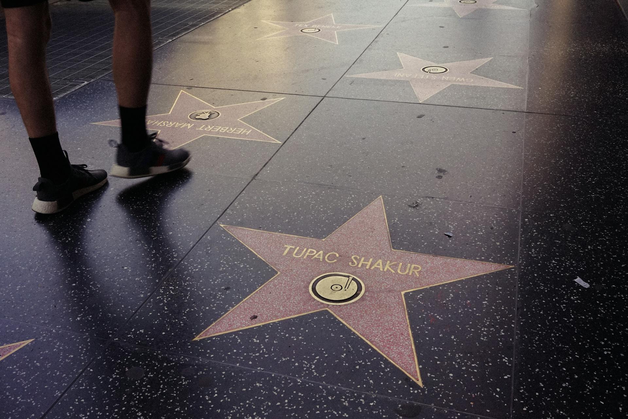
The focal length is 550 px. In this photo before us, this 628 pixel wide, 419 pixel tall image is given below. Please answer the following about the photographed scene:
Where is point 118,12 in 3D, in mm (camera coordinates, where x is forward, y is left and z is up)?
(2014, 712, 717)

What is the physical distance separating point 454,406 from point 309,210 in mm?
944

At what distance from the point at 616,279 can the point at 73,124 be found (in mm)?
2490

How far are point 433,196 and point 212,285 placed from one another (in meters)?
0.90

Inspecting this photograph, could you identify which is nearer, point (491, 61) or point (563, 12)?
point (491, 61)

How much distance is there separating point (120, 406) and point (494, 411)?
0.85 m

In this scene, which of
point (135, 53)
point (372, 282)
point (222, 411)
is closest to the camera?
point (222, 411)

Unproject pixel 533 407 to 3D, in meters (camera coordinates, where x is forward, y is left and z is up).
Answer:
(1.24, -0.49, -0.44)

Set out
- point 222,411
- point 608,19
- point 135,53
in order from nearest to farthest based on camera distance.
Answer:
point 222,411, point 135,53, point 608,19

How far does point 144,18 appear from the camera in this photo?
2041 millimetres

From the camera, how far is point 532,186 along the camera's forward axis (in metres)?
2.12

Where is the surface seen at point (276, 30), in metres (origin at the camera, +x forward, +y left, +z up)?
(4.50, 0.31, 1.45)

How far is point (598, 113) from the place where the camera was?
107 inches

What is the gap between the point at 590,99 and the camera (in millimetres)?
2889

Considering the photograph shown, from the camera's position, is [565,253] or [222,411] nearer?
[222,411]

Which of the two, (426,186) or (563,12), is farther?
(563,12)

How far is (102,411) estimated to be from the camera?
1.26m

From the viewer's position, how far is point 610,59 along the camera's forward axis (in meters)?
3.49

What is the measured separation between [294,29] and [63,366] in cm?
366

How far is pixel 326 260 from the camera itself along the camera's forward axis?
1737 mm

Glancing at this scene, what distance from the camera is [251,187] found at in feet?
7.14

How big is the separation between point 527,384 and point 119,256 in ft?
4.15

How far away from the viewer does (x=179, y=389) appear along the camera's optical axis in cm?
131
